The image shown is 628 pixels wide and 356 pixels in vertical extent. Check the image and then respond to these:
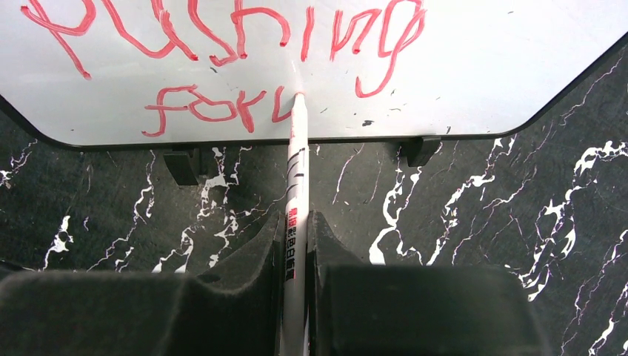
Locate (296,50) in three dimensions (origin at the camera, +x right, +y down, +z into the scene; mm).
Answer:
(-8, -57, 140)

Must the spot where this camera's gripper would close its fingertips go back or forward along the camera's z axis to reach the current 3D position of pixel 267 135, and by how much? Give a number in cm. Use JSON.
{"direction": "forward", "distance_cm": 4.3}

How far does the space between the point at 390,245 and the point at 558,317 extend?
0.20 m

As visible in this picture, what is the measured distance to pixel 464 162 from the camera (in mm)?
255

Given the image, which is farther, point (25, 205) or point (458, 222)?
point (458, 222)

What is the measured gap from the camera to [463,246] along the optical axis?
0.27 m

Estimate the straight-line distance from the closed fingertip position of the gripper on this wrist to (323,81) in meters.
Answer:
0.07

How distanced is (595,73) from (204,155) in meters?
0.32

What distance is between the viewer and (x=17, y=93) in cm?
14.2

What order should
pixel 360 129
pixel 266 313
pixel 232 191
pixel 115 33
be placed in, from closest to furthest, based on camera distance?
pixel 266 313, pixel 115 33, pixel 360 129, pixel 232 191

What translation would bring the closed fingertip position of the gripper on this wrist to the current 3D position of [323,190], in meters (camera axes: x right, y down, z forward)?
(0.015, -0.011, 0.089)

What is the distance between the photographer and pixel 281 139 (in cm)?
19.9

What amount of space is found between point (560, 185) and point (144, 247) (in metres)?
0.34

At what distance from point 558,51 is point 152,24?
0.19 m

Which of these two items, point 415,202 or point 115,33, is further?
point 415,202

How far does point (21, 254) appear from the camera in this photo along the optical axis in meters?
0.21

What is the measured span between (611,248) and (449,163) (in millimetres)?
195

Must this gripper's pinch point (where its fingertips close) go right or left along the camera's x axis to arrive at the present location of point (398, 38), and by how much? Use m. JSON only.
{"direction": "right", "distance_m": 0.045}

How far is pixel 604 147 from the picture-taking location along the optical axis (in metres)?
0.28

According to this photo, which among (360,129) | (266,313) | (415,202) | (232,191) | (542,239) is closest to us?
(266,313)

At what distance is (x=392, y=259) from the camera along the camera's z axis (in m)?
0.26

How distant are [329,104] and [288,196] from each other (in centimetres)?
6.2

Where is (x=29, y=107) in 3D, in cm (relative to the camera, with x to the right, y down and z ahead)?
(-13.4, -3.5, 15.0)

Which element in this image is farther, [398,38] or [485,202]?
[485,202]

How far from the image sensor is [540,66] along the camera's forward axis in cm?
16.4

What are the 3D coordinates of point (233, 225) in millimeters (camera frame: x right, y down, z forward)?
(-58, 32, 231)

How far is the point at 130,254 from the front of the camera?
221mm
